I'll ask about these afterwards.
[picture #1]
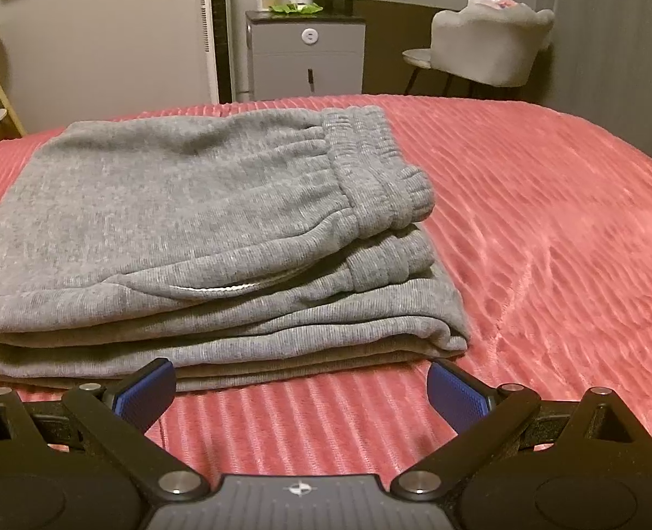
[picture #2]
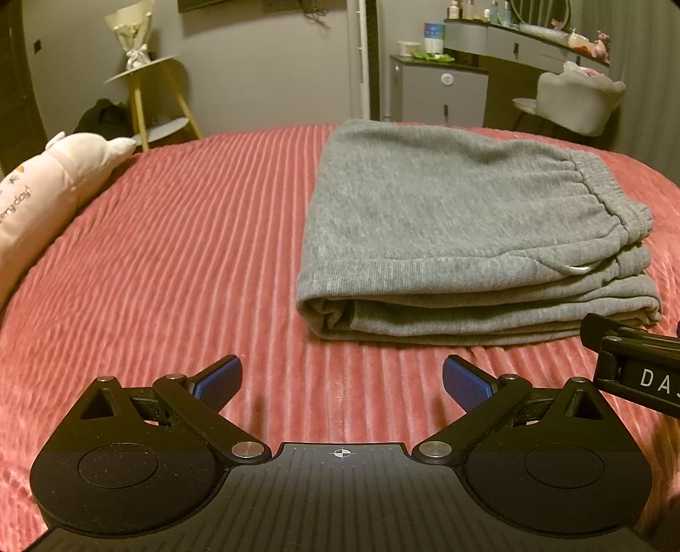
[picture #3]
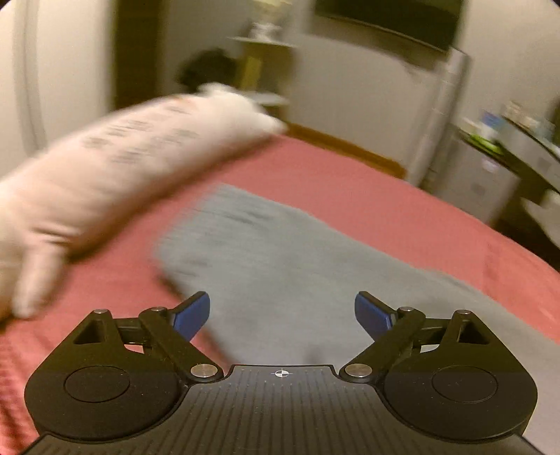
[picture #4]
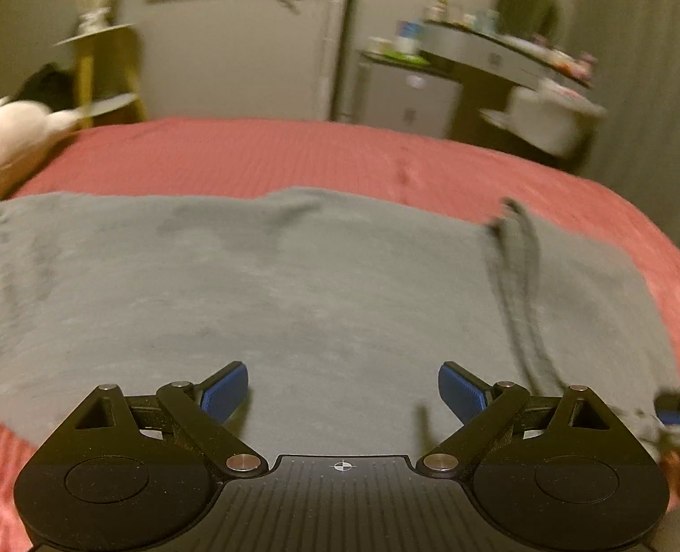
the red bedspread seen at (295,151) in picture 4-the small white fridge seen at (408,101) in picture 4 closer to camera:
the red bedspread
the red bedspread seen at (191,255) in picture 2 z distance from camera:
0.303 metres
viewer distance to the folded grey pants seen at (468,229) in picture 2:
0.214 metres
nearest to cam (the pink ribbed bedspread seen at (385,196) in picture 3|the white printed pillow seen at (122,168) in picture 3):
the white printed pillow
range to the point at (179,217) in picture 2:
0.351 metres
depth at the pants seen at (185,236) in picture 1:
0.245 metres
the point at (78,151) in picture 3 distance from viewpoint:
0.248 metres
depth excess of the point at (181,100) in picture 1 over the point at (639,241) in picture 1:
1.571 metres
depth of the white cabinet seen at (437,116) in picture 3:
1.393 metres
